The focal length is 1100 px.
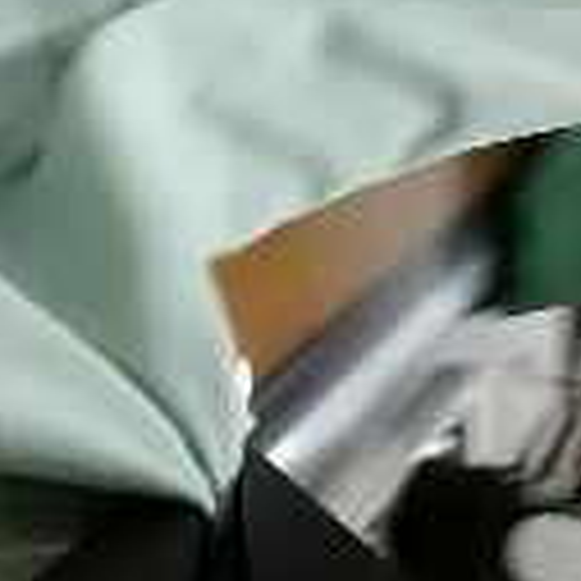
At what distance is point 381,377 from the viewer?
0.82 meters

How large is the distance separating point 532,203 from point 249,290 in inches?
16.64

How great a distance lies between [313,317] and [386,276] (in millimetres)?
118

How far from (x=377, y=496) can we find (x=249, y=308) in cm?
21.9

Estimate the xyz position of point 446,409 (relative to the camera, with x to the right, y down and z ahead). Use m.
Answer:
(0.130, 0.100, 0.928)

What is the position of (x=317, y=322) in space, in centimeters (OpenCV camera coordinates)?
(1.8, 2.2, 74.8)

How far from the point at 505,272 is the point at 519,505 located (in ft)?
1.03

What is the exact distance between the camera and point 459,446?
0.96 meters

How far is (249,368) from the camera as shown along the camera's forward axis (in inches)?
26.37

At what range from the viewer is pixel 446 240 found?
0.93m

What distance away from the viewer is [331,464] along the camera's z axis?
0.76 m

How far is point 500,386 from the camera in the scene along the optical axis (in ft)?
3.59

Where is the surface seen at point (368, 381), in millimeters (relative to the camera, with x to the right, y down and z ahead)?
(56, 67, 802)

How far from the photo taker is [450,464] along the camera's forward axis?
93.0 centimetres

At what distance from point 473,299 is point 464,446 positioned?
130 millimetres

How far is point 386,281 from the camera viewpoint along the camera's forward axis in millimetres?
841

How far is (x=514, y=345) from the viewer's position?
1126 millimetres
